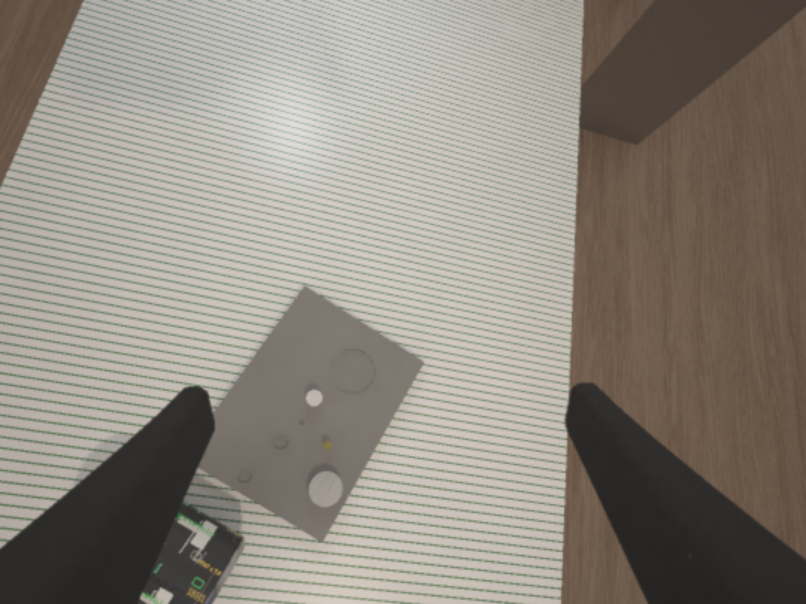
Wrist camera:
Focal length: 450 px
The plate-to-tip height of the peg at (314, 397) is 1 centimeter.
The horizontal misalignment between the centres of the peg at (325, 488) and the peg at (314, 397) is 8 centimeters.
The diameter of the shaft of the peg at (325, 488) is 3 centimeters.
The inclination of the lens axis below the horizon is 69 degrees.
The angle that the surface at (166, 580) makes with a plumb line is 84 degrees.
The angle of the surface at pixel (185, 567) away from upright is 76 degrees.
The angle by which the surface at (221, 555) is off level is 43 degrees.
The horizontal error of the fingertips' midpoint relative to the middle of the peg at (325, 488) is 6 centimeters.
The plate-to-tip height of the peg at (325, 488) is 1 centimeter.
